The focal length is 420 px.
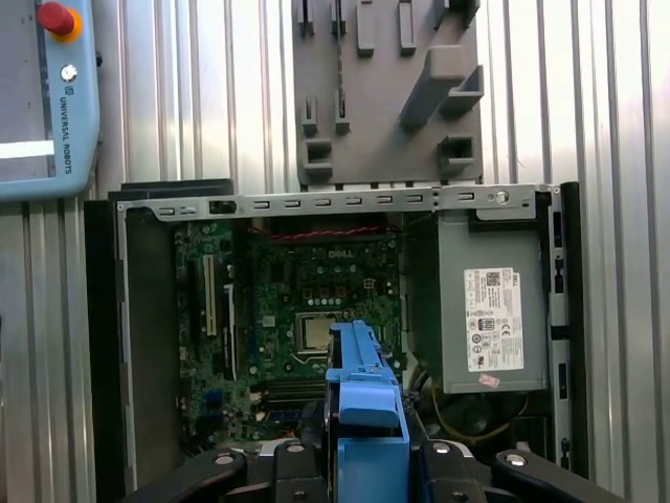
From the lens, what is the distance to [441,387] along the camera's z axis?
321 millimetres

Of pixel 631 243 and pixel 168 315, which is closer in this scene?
pixel 168 315

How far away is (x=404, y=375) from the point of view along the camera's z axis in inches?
18.14

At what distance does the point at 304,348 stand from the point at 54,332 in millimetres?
287

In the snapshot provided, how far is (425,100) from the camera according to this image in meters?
0.382

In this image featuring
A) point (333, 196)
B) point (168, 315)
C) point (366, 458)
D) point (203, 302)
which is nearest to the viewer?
point (366, 458)

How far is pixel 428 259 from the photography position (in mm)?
348

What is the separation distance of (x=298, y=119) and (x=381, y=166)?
0.346 feet

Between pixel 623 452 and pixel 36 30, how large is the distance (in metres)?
0.798

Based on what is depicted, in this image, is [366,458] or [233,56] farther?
[233,56]

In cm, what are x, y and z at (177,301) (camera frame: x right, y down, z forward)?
(-17.3, 4.9, 45.2)

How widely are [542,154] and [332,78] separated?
25.4 cm

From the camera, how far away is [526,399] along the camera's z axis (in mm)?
376

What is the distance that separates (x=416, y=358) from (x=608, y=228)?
0.875 feet

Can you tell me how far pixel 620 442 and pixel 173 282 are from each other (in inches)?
21.16

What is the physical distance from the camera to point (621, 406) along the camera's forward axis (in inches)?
18.54

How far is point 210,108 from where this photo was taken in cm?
46.6

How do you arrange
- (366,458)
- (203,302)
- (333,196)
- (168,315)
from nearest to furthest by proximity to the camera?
(366,458)
(333,196)
(168,315)
(203,302)

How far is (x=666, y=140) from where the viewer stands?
1.542 ft

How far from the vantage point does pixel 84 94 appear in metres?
0.424

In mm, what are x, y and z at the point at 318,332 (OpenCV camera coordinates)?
(-18, 82, 448)

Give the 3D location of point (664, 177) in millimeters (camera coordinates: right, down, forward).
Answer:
(378, -90, 470)

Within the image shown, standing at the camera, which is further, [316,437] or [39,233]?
[39,233]
